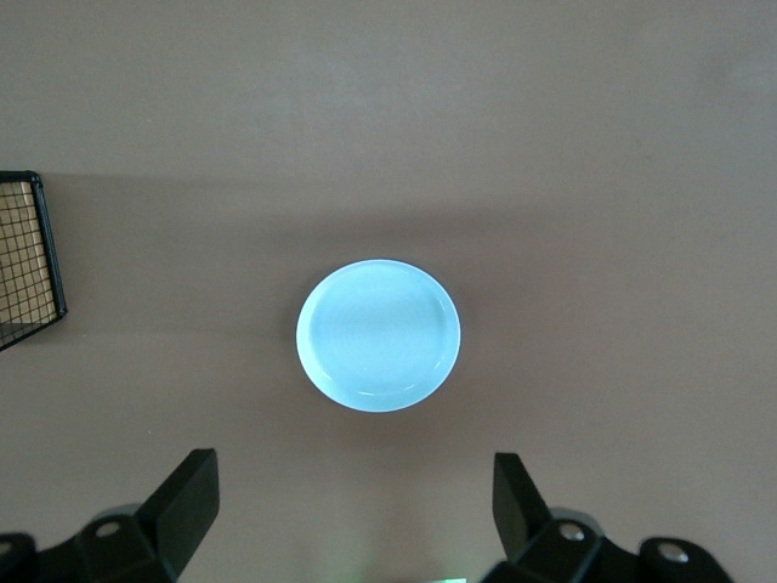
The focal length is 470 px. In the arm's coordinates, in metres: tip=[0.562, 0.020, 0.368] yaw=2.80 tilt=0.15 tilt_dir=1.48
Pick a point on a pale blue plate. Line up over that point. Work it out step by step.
Pale blue plate: pixel (379, 335)
Where the gripper would land: (365, 264)
Error right in the picture ~ 0.014 m
Error up in the picture ~ -0.086 m
Picture right, in the arm's axes = (cos(yaw), sin(yaw)) = (cos(2.80), sin(2.80)) = (-0.942, 0.335)
Picture up, in the arm's axes = (-sin(yaw), cos(yaw)) = (-0.335, -0.942)
Move = error right * picture right + error up * picture up = 0.014 * (-0.942, 0.335) + (-0.086) * (-0.335, -0.942) = (0.016, 0.086) m
Goal = tip + move = (0.562, 0.020) + (0.016, 0.086) = (0.578, 0.106) m
Length of the move = sqrt(0.016**2 + 0.086**2) = 0.087 m
Lined up before moving (within 0.02 m)? 0.087 >= 0.02, so no
